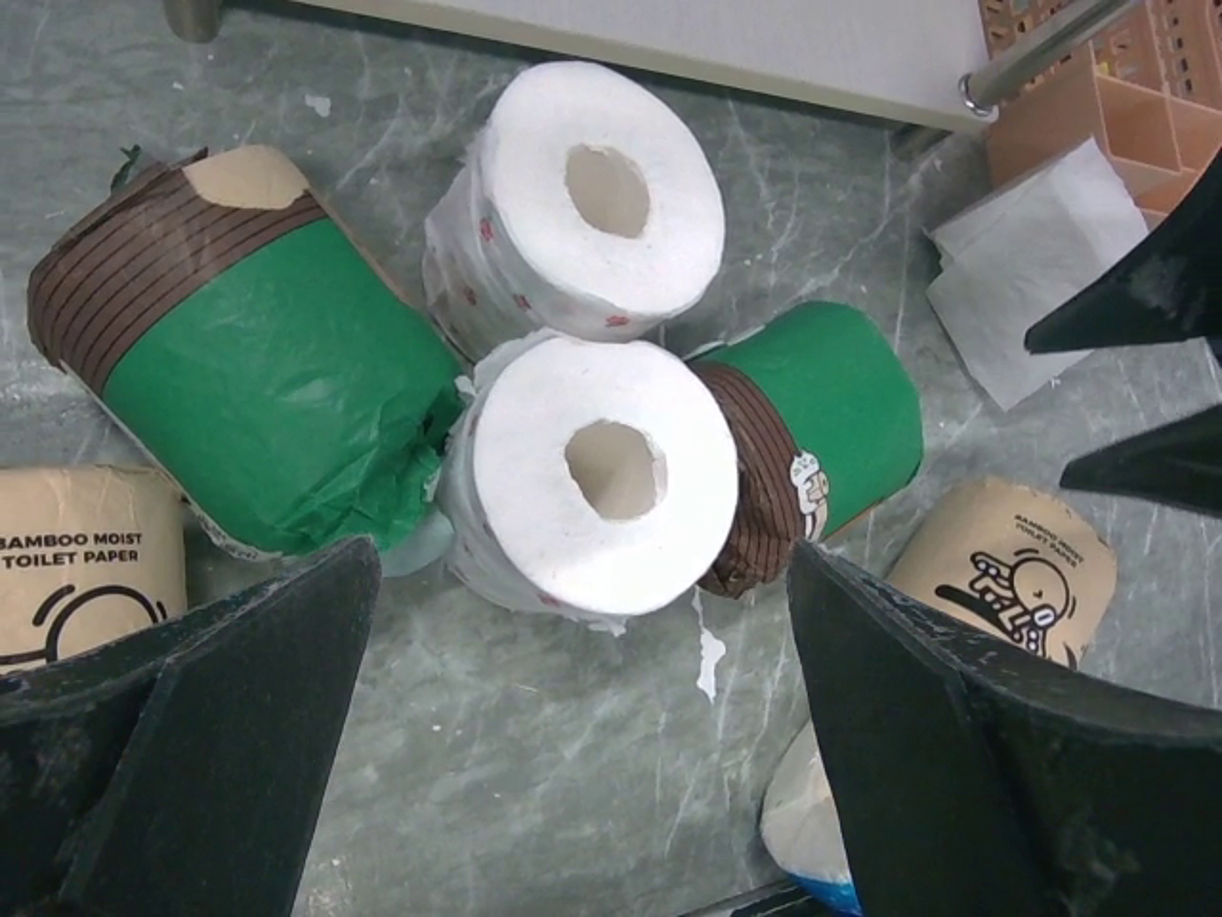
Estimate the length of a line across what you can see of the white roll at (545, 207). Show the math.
Actual size ≈ 13.1 cm
Opposite edges: (426, 222), (716, 186)
Apparent size = sqrt((716 - 426)^2 + (222 - 186)^2) = 292 px
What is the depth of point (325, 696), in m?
0.117
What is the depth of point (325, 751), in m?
0.118
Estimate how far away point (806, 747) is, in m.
0.410
